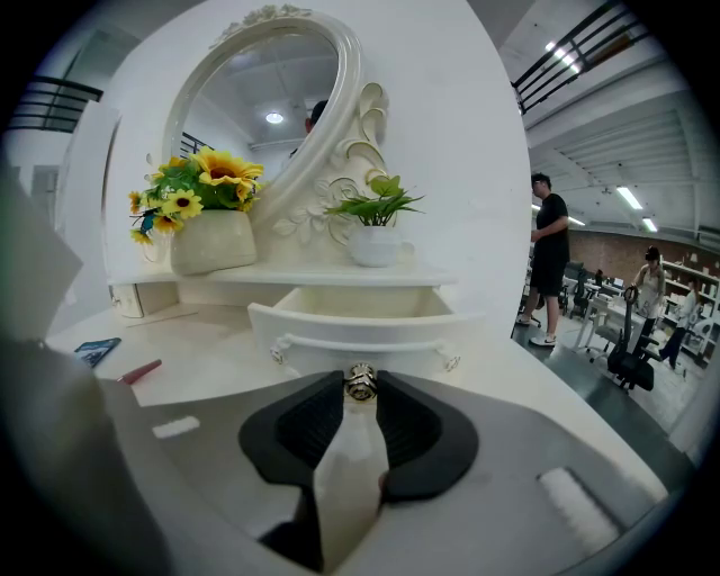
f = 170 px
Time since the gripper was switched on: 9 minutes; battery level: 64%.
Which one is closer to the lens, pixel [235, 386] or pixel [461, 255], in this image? pixel [235, 386]
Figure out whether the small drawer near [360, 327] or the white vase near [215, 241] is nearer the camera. small drawer
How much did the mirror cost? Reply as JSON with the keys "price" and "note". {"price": null, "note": "The photo can't show what the mirror cost."}
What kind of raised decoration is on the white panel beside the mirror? It has raised leaf shapes and curling scrolls.
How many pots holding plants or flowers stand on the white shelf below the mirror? Two pots
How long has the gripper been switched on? 9 minutes
